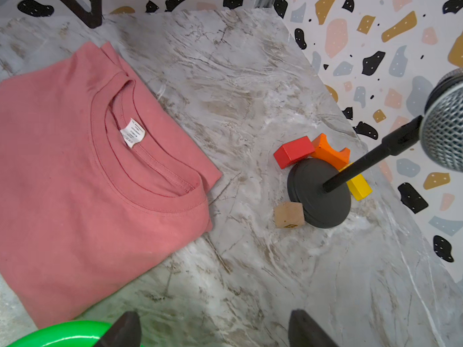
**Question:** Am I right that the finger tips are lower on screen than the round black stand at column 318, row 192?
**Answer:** yes

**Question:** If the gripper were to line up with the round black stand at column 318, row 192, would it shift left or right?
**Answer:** right

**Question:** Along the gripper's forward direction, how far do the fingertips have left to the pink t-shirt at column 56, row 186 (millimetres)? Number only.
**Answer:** 176

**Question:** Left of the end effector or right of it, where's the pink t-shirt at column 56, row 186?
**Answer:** left

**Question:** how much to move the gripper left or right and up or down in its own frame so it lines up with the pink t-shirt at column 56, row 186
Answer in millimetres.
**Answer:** 190 left, 22 down

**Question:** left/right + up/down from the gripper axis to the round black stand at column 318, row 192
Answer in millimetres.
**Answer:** 156 right, 67 down

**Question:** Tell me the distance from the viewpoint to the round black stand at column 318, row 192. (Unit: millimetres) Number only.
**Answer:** 349

